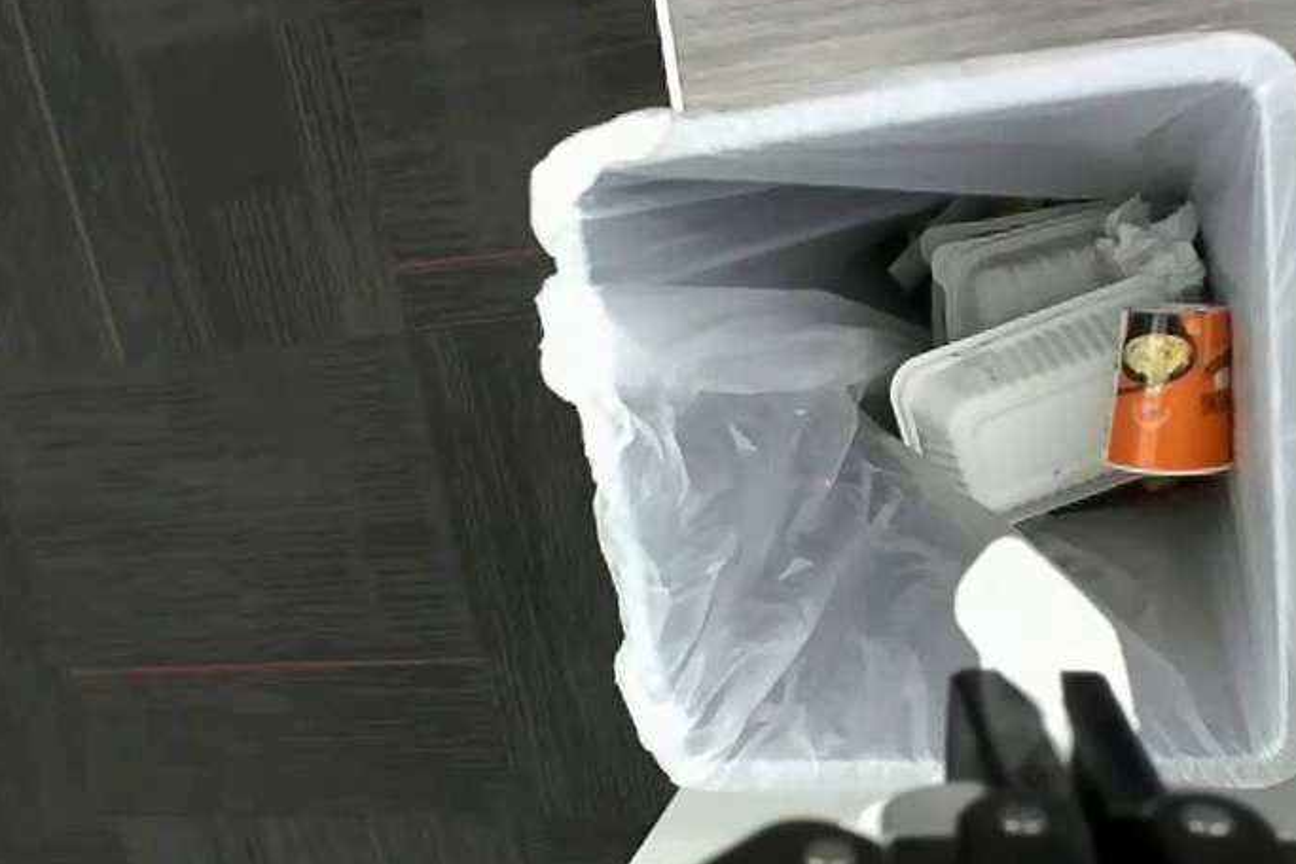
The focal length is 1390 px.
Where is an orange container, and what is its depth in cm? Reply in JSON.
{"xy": [1171, 408], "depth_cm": 97.1}
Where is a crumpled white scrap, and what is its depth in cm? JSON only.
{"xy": [1154, 252], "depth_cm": 107.0}
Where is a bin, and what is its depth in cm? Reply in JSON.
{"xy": [1293, 567], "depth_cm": 69.6}
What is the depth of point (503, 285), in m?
1.565
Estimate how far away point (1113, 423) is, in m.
1.011
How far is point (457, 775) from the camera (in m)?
1.856
